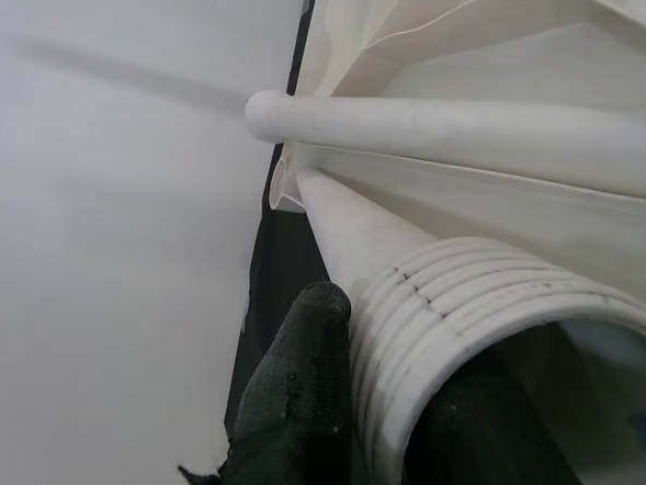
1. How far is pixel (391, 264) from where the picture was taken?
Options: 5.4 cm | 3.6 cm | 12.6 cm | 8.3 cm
8.3 cm
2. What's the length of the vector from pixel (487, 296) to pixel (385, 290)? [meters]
0.020 m.
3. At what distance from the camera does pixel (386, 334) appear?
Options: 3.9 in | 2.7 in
2.7 in
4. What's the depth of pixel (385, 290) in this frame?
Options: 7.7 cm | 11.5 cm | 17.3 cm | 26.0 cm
7.7 cm
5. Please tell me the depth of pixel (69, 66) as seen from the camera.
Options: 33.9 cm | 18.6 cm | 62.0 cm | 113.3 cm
62.0 cm
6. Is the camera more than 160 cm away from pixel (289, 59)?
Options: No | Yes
No
